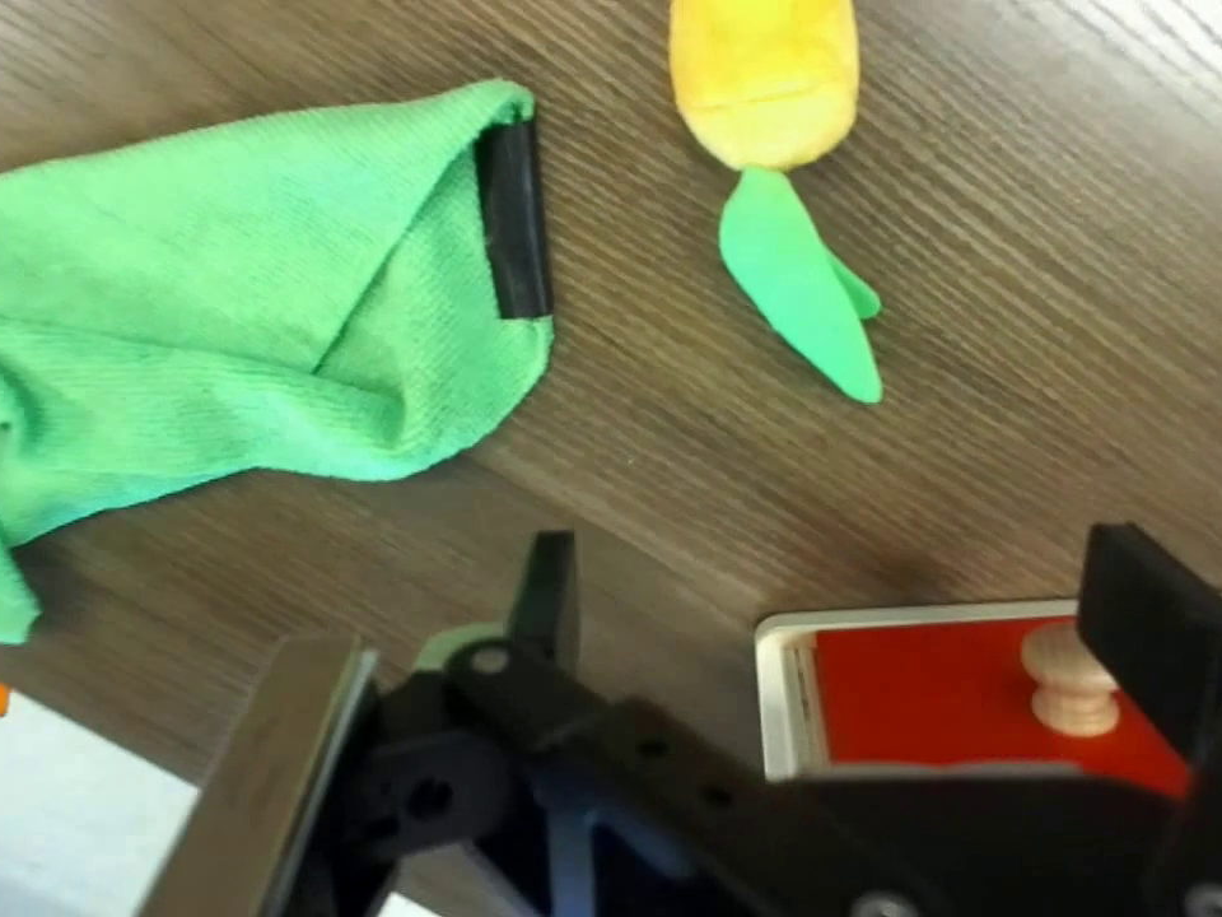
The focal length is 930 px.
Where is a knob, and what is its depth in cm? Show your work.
Pixel: (1064, 675)
Edge pixels: (1059, 623), (1083, 738)
Apparent size = √((1083 − 1059)² + (738 − 623)²) = 117 px
True size ≈ 2.7 cm
Depth = focal length × true size ÷ apparent size = 930 × 2.7 ÷ 117 = 21.5 cm
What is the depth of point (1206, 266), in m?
0.23
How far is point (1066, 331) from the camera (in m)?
0.24
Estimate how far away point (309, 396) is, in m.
0.24
